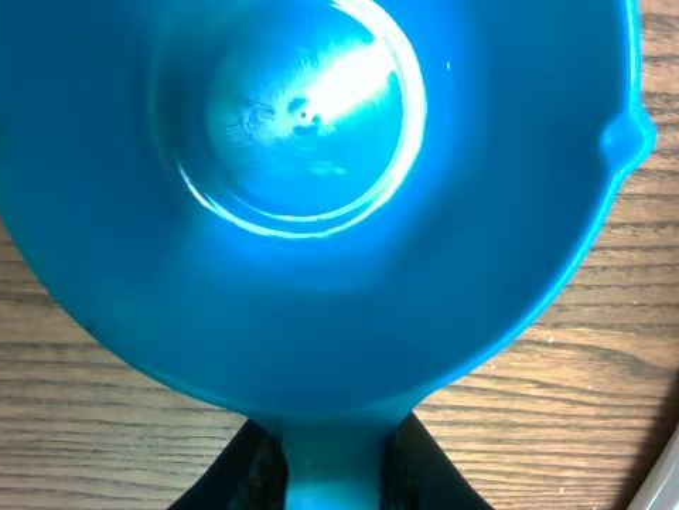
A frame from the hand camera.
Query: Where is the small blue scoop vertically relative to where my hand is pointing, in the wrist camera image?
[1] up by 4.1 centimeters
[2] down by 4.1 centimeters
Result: 1
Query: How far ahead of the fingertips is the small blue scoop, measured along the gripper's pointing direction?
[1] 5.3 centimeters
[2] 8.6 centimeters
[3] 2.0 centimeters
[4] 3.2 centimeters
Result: 4
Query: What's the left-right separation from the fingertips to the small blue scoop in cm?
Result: Left by 0.9 centimeters
